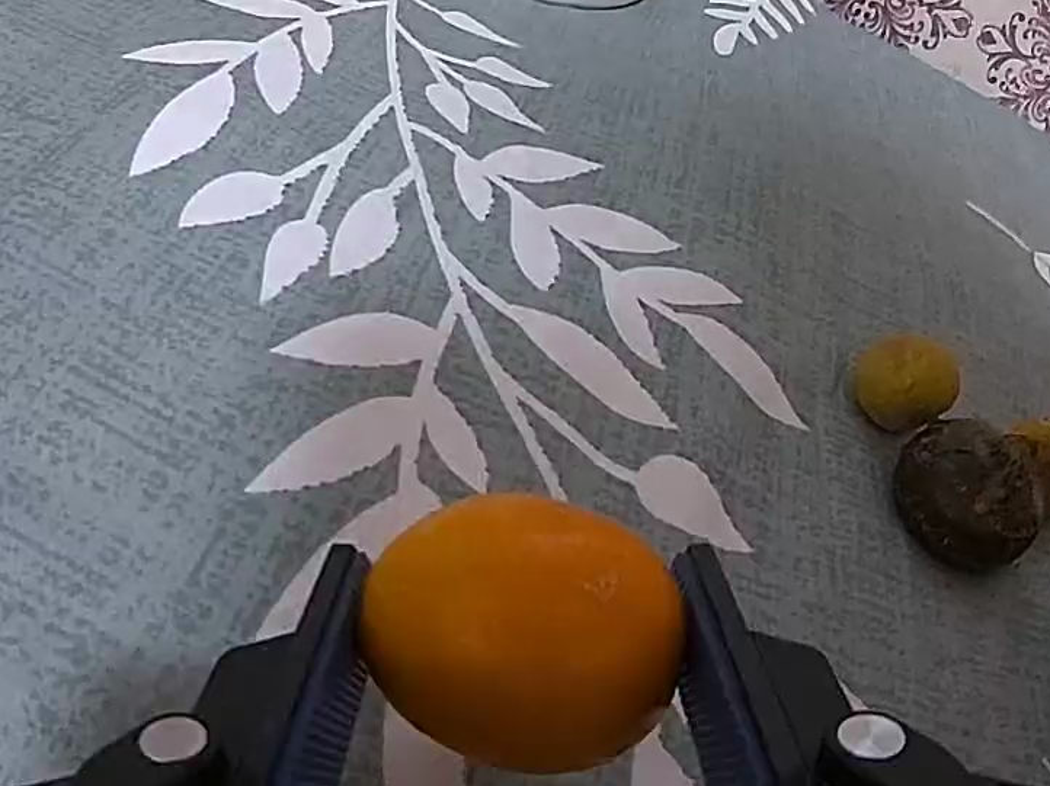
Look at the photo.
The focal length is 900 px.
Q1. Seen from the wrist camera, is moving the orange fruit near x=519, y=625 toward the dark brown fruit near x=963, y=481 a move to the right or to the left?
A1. Right

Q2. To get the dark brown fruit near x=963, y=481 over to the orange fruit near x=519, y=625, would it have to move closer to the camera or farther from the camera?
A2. Closer

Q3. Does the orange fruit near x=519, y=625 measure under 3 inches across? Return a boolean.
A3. True

